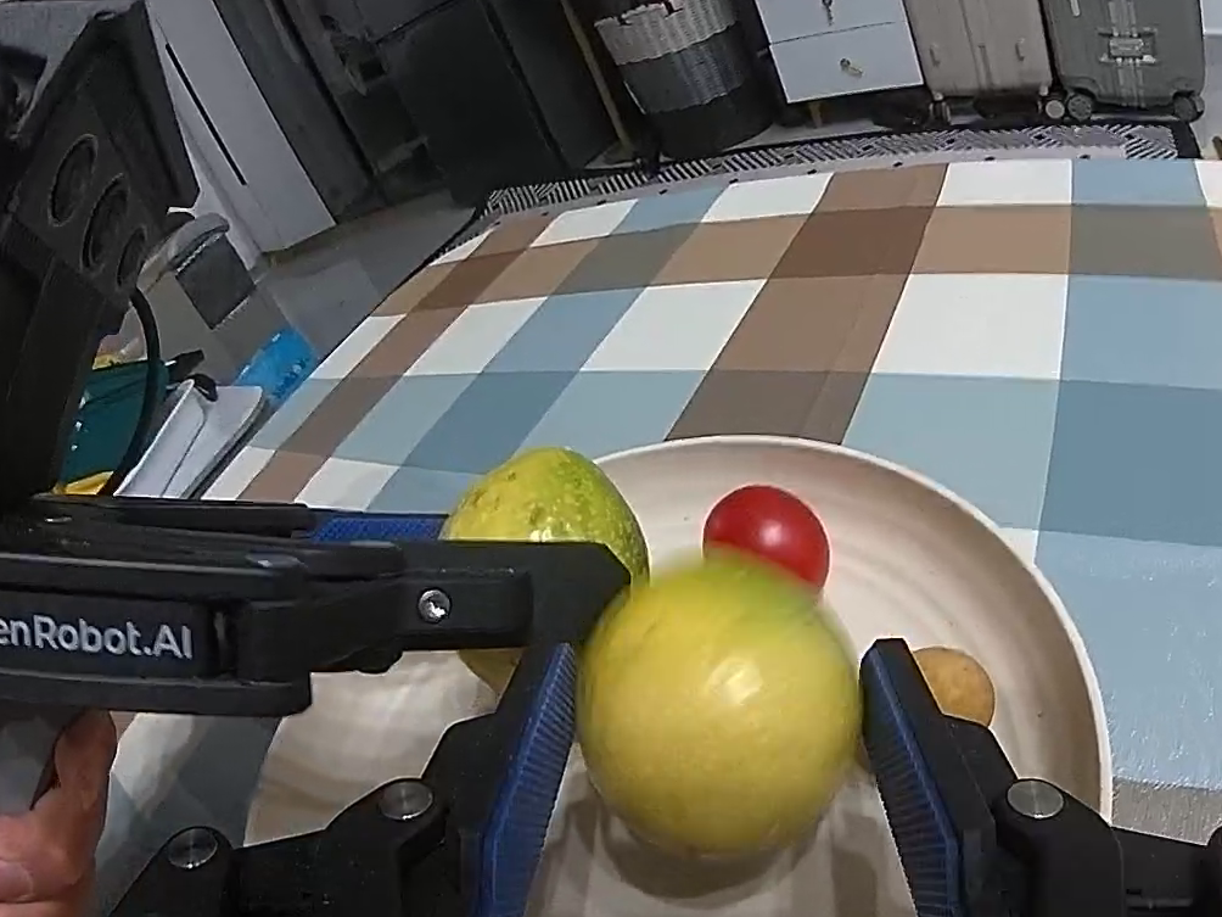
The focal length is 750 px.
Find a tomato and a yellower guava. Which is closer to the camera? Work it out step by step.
Tomato: pixel (764, 535), depth ≈ 17.9 cm
Yellower guava: pixel (719, 711), depth ≈ 9.6 cm
Depths: 9.6 < 17.9
Closer: yellower guava
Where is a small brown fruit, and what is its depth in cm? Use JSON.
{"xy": [959, 687], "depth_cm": 13.6}
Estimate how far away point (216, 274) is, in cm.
142.1
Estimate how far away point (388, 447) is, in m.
0.34
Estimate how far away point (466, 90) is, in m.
2.02
